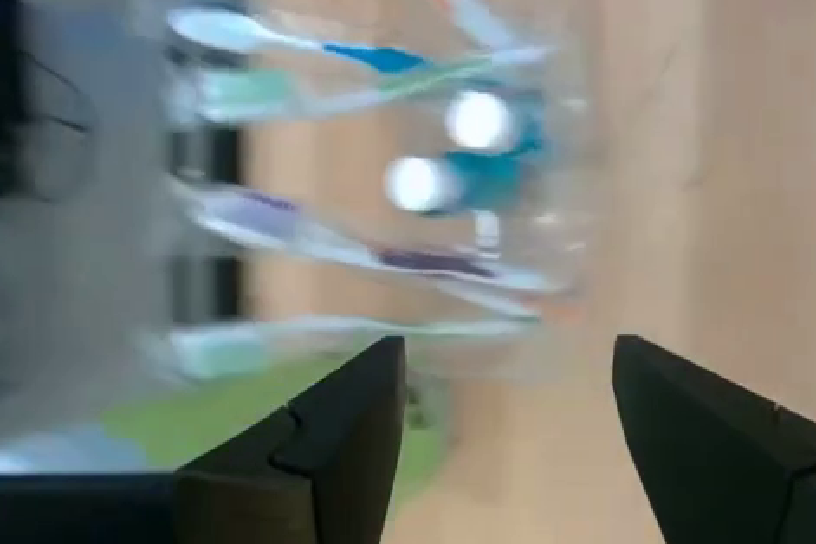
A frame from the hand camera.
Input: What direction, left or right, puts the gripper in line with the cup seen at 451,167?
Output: Left.
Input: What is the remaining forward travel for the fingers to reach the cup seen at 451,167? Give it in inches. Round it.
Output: 5 in.
